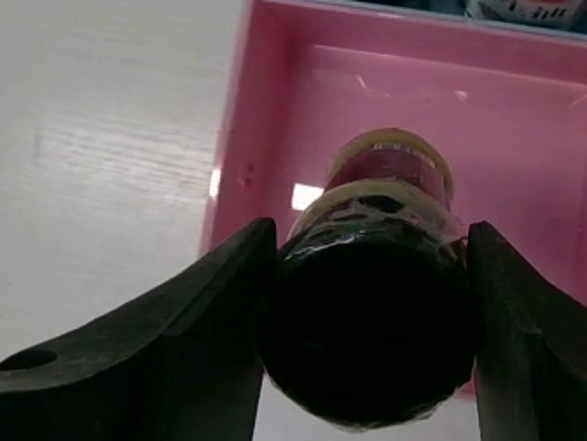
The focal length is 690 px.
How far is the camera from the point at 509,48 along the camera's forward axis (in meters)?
0.283

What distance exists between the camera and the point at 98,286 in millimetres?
373

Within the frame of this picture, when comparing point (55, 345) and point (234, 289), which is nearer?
point (55, 345)

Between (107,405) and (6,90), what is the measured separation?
349mm

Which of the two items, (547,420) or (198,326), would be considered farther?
(198,326)

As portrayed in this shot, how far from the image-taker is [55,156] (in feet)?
1.234

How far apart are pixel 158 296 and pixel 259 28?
0.685 ft

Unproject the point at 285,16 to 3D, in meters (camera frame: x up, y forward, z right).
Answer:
(0.090, 0.300, -0.004)

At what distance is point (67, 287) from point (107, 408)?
32.2 centimetres

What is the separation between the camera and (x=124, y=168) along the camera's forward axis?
36.9cm

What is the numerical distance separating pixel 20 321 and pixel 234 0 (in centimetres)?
19.8

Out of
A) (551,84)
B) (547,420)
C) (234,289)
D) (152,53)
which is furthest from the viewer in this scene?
(152,53)

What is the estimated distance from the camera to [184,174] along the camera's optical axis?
36.4 cm

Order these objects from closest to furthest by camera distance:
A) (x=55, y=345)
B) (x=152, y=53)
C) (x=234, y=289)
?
1. (x=55, y=345)
2. (x=234, y=289)
3. (x=152, y=53)

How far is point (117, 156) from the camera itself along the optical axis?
0.370 meters

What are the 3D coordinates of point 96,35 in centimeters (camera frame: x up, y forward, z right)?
(9.7, 37.1, -10.3)

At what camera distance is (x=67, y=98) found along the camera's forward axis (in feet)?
1.228

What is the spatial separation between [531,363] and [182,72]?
0.314 meters

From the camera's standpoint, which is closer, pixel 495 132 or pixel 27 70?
pixel 495 132

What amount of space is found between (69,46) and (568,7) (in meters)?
0.257

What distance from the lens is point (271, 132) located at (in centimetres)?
34.5

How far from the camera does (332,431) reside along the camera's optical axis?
35.4 cm

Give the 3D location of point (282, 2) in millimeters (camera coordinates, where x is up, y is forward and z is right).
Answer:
(90, 280, -5)
